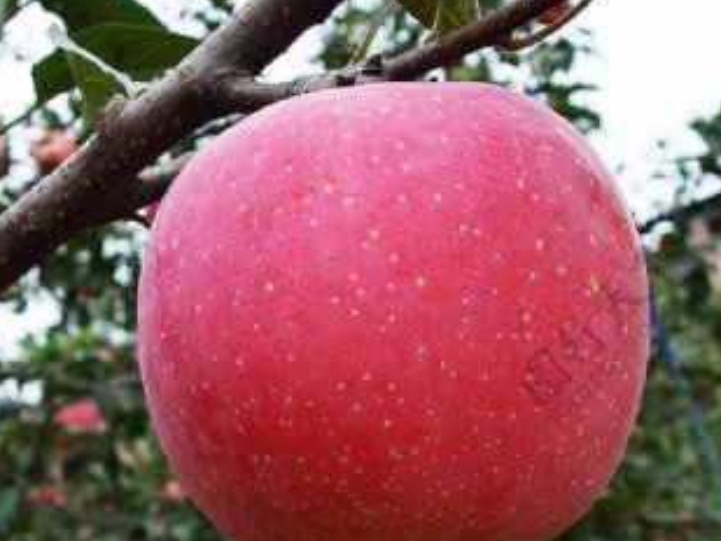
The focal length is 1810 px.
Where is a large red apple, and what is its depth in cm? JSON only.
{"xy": [393, 327], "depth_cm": 32.2}
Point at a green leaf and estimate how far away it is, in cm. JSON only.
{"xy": [115, 52], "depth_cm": 38.8}
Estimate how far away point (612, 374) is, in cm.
33.8
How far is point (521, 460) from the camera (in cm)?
32.9
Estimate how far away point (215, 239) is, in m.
0.329
